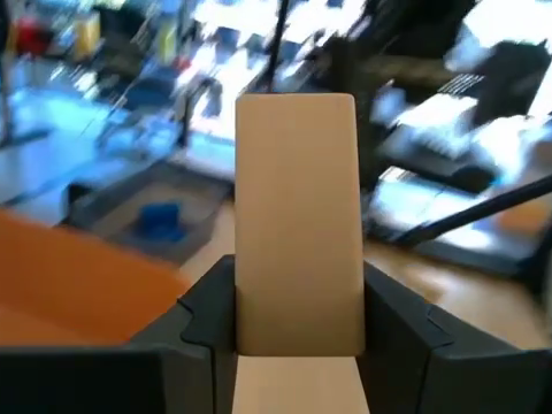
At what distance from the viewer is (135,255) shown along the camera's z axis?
1.119ft

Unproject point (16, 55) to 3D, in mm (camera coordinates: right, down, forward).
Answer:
(-1414, -824, 1960)

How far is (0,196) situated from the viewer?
2.113 meters

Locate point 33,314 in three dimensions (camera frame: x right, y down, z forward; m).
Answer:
(-0.262, 0.116, 0.387)

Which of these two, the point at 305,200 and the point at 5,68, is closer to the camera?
the point at 305,200

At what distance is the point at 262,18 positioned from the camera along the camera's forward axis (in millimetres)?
3180

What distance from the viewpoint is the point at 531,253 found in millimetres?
660

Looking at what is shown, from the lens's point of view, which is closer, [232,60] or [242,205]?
[242,205]

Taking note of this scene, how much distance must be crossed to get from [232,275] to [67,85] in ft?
13.664

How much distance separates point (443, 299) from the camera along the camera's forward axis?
587 millimetres

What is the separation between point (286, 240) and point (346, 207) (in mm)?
16

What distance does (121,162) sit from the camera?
9.185 feet

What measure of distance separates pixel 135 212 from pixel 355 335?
0.572 metres

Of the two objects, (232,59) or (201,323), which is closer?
(201,323)

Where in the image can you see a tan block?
[296,219]

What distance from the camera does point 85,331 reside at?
38.5 cm

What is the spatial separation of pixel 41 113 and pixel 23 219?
367.8 centimetres

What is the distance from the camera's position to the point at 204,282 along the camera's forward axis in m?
0.085
